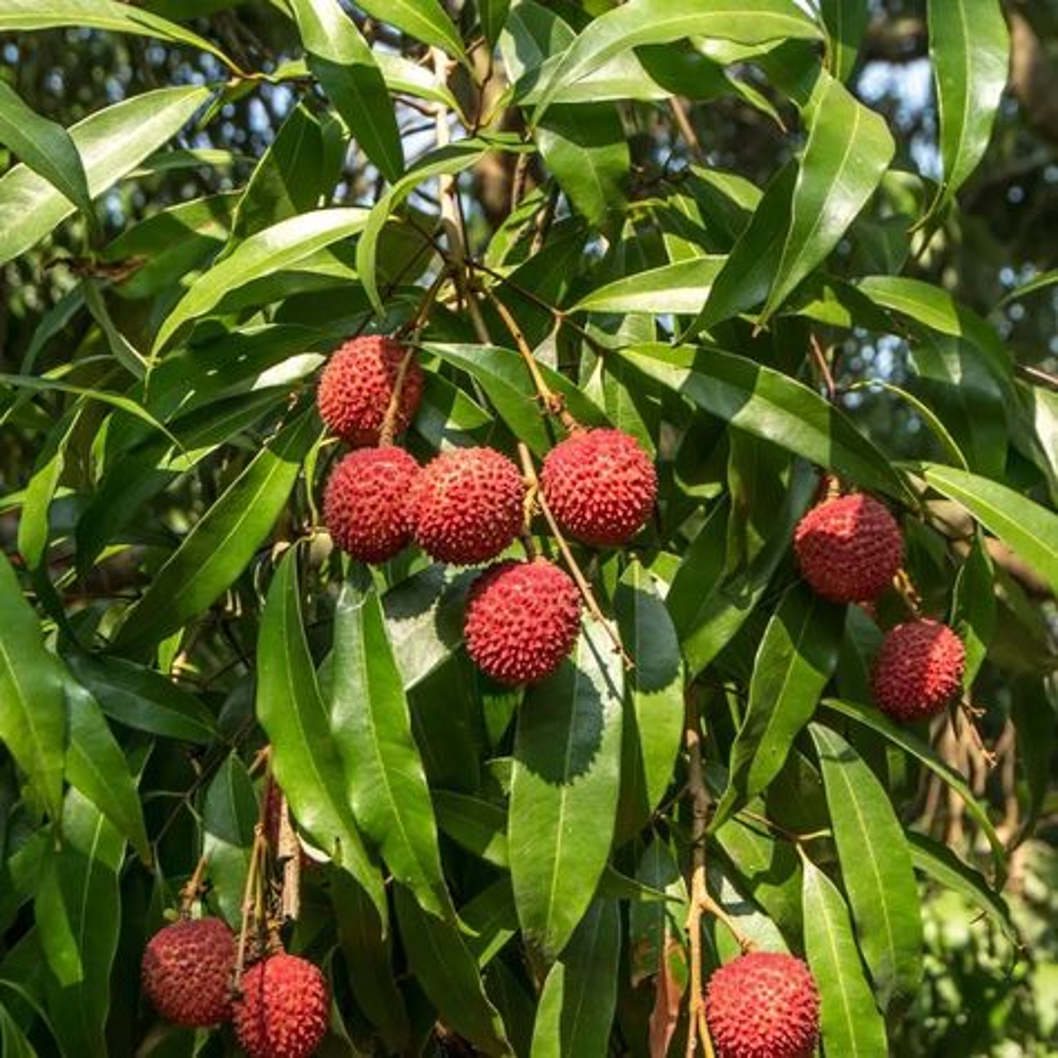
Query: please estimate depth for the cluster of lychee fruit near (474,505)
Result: 27.6 in
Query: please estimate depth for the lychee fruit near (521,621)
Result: 27.8 in
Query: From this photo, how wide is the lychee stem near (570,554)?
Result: 0.1 in
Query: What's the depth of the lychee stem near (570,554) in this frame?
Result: 28.8 in
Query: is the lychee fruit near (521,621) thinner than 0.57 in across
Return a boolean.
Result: False
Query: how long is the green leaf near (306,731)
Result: 3.8 in
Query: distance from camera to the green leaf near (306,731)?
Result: 29.1 in
